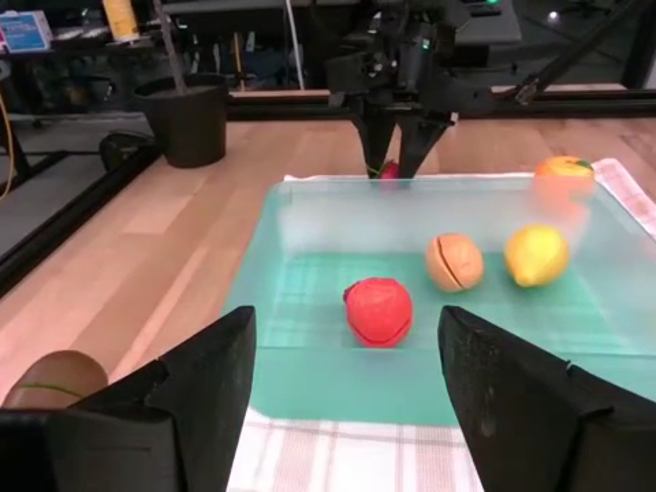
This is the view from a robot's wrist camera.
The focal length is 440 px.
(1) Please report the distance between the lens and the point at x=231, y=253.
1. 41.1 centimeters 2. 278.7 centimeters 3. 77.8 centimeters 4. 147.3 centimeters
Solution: 1. 41.1 centimeters
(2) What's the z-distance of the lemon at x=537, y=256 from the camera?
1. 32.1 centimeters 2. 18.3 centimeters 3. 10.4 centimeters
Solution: 1. 32.1 centimeters
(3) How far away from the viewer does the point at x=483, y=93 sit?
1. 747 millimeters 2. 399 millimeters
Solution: 2. 399 millimeters
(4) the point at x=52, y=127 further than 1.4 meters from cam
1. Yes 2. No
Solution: 1. Yes
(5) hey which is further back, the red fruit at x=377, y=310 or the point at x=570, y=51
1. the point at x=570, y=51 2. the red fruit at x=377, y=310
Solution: 1. the point at x=570, y=51
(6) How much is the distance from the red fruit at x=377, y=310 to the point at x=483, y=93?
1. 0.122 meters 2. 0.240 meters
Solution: 2. 0.240 meters
